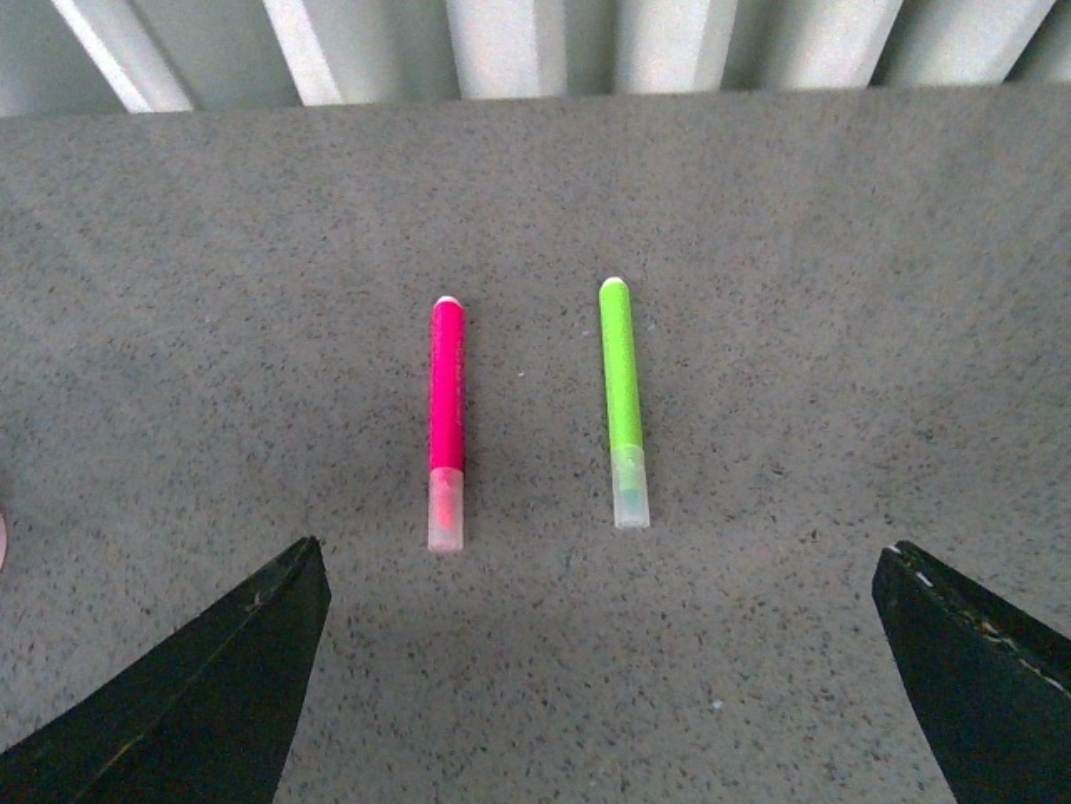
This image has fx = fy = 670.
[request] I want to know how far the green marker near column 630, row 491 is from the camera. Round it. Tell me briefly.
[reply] The green marker near column 630, row 491 is at a depth of 29cm.
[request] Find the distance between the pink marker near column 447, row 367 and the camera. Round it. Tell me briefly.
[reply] The estimated depth of the pink marker near column 447, row 367 from the camera is 33cm.
